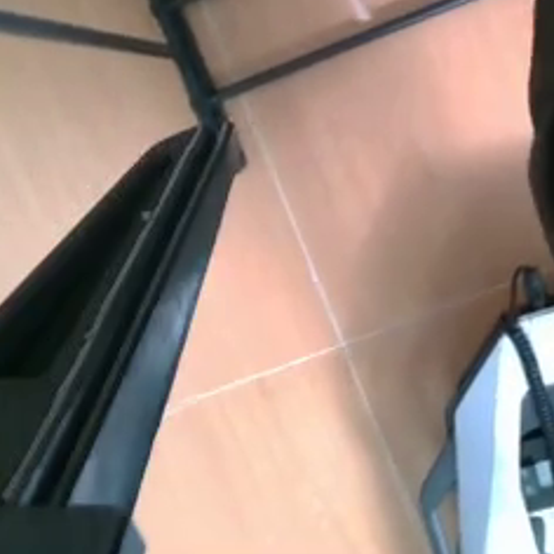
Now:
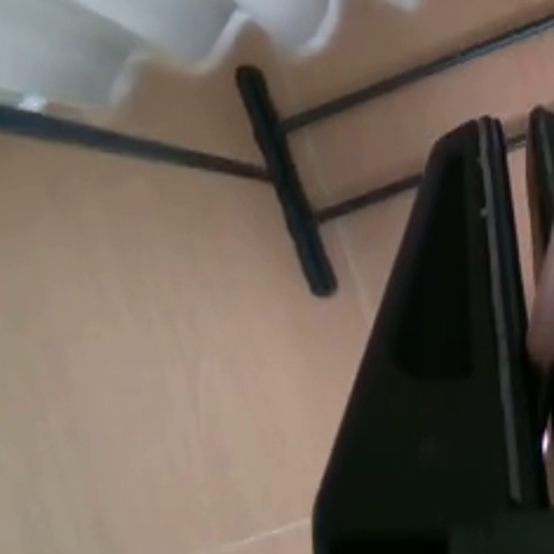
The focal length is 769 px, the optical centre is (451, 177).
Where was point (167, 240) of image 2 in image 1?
[67, 119]
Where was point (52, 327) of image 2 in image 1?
out of view
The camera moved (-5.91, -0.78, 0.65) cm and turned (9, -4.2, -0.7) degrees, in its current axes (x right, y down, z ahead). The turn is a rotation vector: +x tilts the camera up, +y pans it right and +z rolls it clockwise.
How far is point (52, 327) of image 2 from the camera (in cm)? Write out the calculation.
In image 1: out of view, so can't triangulate
Estimated depth ≈ 130.8 cm
